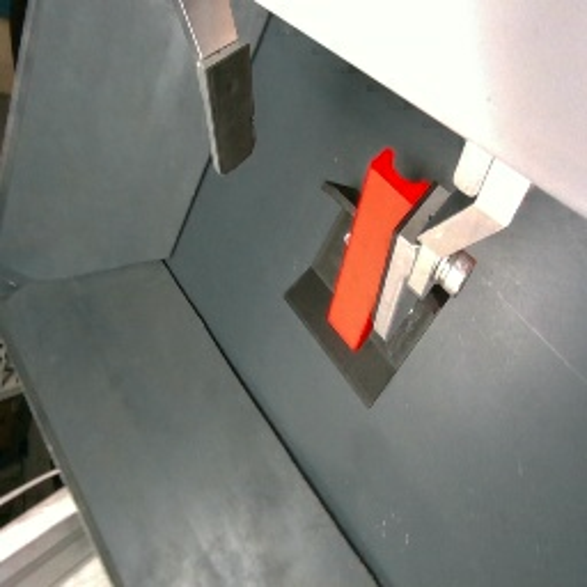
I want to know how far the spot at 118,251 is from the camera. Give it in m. 0.483 metres
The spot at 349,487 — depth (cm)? 39.3 centimetres
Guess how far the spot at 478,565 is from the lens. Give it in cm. 33.1 centimetres
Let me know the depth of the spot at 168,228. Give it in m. 0.476 metres
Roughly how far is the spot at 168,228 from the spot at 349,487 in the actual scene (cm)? 33.1 centimetres
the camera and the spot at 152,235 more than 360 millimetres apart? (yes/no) yes
